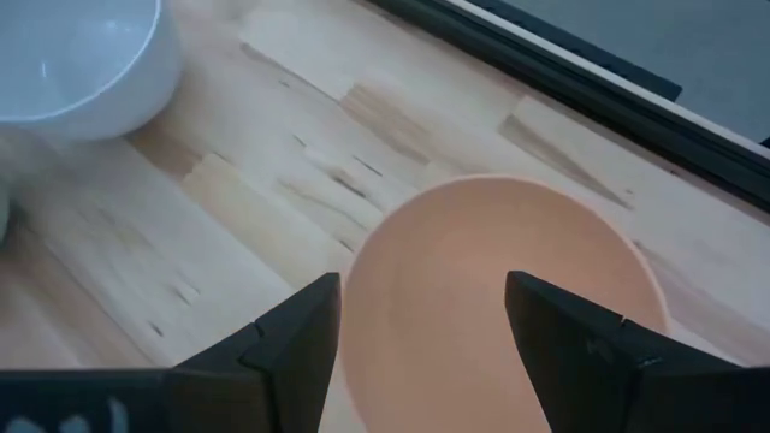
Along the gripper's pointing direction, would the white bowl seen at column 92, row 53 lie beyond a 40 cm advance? No.
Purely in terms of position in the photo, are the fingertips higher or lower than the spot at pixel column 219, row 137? Lower.
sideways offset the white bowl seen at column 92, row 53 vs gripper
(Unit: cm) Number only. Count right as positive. -26.8
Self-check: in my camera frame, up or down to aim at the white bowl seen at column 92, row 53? up
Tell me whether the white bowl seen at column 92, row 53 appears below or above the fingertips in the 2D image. Above.
